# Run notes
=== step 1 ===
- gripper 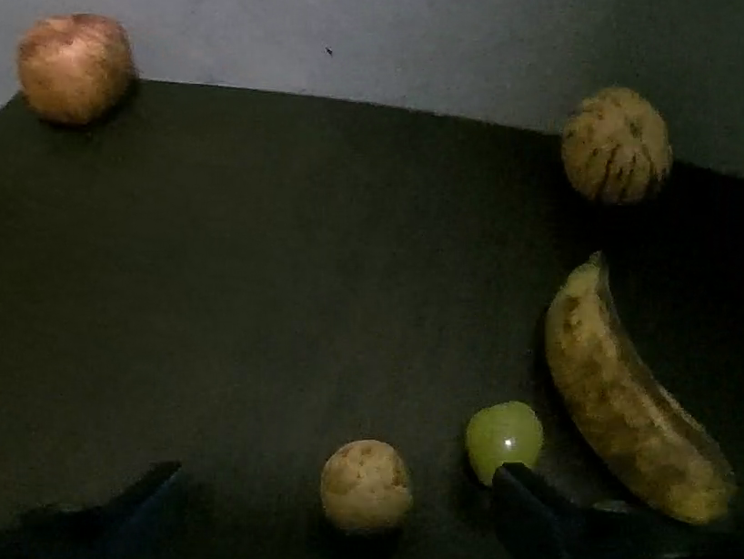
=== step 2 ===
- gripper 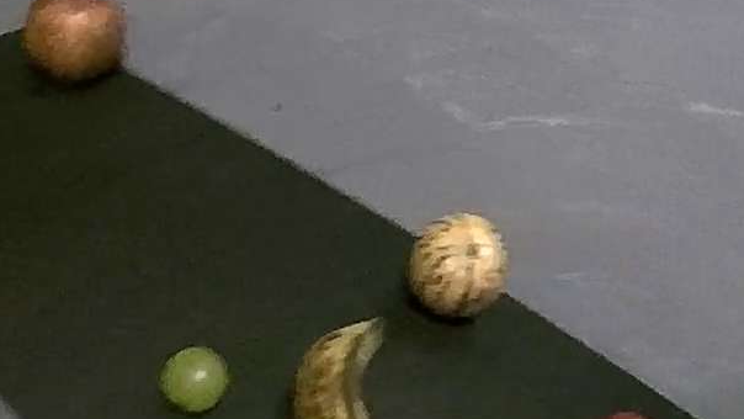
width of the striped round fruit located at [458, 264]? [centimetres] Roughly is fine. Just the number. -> 5
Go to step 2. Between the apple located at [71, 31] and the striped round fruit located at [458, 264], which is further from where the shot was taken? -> apple
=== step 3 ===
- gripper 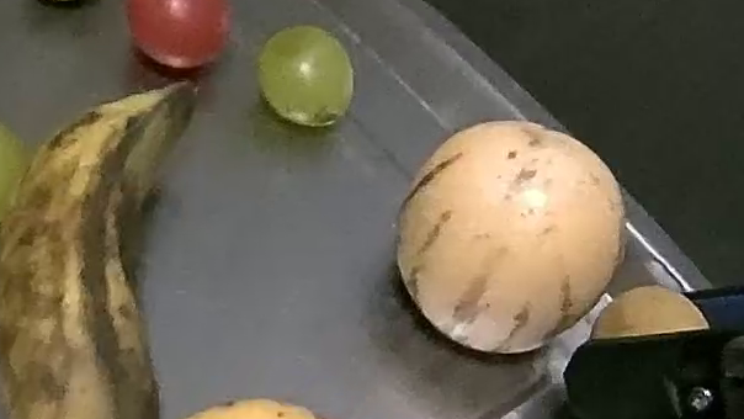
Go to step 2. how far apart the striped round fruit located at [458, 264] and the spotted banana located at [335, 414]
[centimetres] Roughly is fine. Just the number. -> 13
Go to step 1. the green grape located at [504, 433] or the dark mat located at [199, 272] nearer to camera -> green grape
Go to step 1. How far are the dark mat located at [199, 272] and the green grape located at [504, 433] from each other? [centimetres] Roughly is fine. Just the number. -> 14
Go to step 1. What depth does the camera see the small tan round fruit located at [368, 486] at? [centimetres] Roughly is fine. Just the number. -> 18
